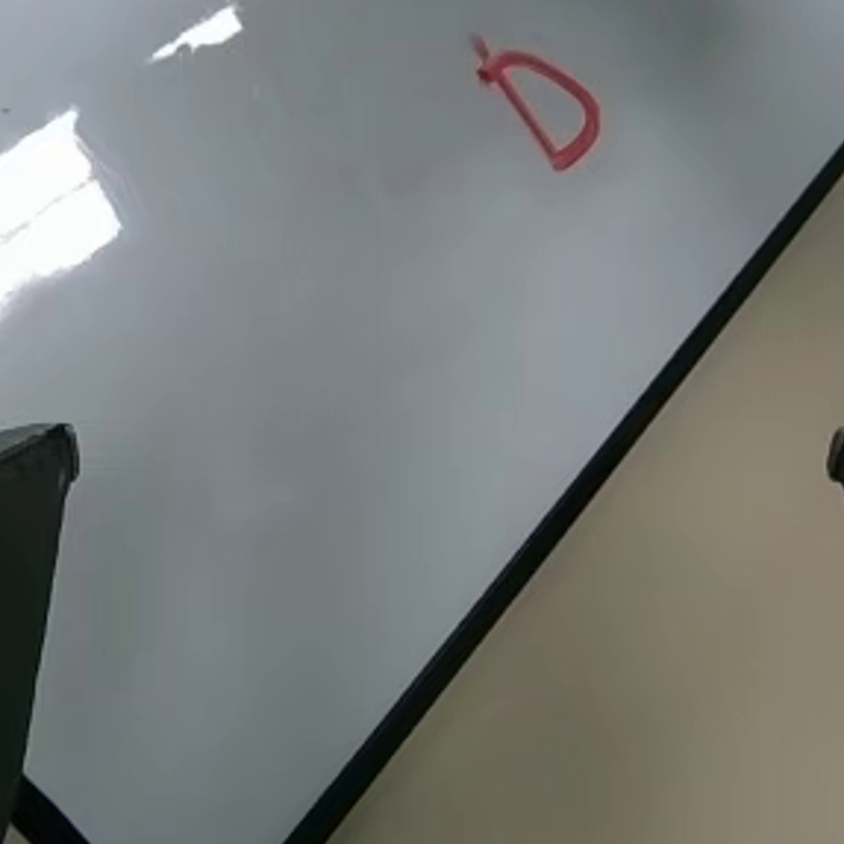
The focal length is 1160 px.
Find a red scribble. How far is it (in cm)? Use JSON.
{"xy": [498, 66], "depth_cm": 18.2}
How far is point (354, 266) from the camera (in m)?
0.16
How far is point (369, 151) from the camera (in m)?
0.17
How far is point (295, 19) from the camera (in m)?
0.17
